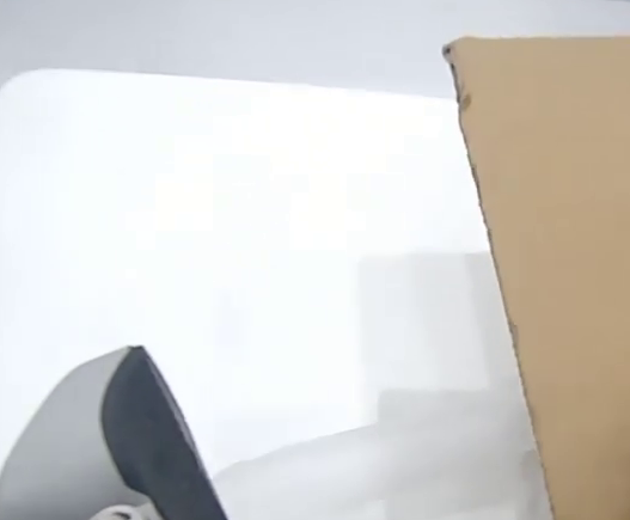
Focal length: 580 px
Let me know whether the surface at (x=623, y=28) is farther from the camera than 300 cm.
No

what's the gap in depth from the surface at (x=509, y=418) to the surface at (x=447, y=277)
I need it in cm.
6.5 cm

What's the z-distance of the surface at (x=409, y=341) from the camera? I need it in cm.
31.1 cm

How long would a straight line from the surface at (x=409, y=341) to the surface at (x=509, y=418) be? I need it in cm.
7.0 cm

